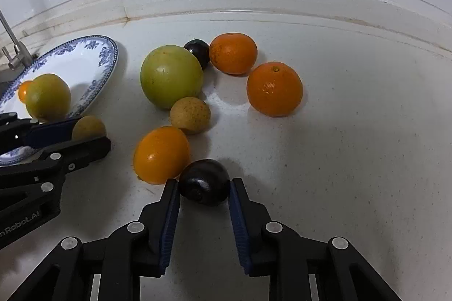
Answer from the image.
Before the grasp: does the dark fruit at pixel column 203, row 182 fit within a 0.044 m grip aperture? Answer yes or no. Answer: yes
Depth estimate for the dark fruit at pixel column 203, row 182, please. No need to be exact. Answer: Approximately 11 cm.
